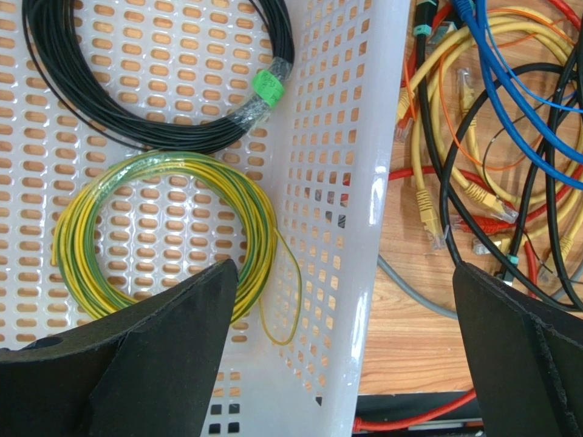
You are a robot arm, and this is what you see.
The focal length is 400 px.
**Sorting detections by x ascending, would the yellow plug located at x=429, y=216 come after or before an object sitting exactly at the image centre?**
After

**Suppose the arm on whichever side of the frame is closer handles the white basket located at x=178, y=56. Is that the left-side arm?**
Yes

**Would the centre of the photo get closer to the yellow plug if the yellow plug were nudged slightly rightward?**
No

